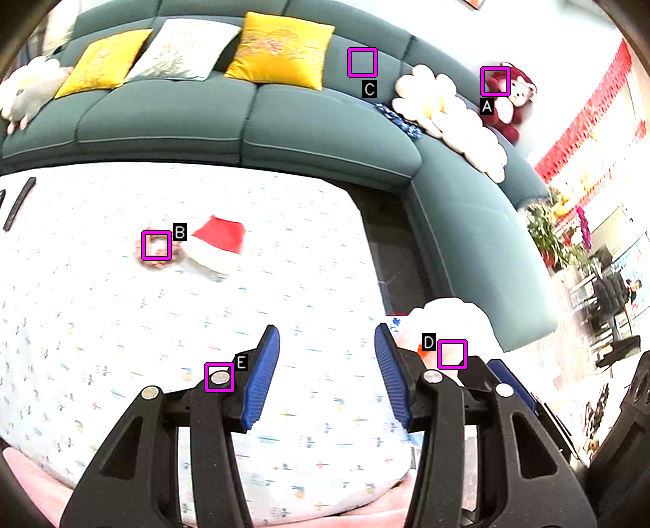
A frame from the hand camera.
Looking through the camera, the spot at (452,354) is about 486 mm away.
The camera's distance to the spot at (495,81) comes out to 1088 mm.
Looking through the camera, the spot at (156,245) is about 315 mm away.
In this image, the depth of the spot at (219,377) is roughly 77 mm.
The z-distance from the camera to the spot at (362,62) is 989 mm.
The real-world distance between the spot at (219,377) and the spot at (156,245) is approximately 330 mm.
